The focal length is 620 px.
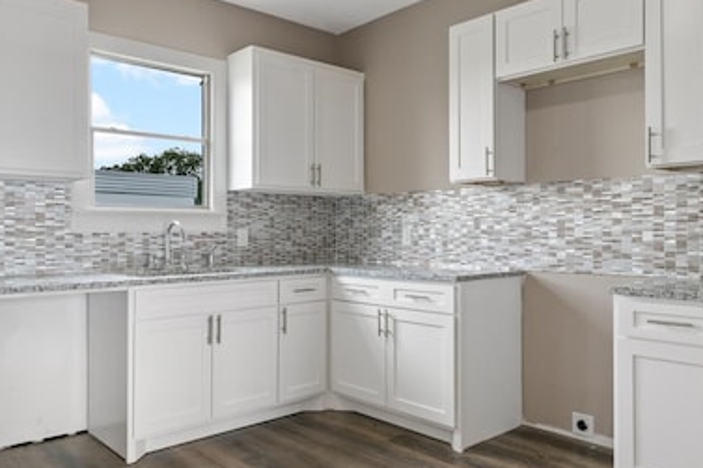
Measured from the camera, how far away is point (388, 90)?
14.9ft

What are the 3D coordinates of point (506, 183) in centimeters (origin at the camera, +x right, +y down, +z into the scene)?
(92, -30, 375)

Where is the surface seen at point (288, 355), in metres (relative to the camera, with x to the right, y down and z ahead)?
(-0.39, 0.74, 3.80)

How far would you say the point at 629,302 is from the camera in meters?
2.61

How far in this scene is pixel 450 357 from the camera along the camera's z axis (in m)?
3.34

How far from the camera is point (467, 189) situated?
13.2ft

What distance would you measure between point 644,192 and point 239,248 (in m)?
2.56

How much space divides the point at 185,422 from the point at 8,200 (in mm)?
1522

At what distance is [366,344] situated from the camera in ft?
12.4

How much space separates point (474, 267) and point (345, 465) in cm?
147

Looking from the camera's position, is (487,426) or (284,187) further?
(284,187)

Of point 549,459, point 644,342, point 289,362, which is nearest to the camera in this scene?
point 644,342

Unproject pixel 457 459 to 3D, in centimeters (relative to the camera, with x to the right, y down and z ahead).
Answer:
(54, 115, 321)

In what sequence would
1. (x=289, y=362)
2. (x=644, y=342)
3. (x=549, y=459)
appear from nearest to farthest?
(x=644, y=342) < (x=549, y=459) < (x=289, y=362)

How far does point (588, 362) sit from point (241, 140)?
2.50 meters

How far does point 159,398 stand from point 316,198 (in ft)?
7.10

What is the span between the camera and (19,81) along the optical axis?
3038 mm

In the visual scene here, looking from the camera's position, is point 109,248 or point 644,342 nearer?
point 644,342

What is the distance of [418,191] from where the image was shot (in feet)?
14.2

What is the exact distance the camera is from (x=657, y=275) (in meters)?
3.14

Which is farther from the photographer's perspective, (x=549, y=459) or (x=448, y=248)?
(x=448, y=248)

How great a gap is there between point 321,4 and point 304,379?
2.55 m

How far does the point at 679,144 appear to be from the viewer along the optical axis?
278 cm
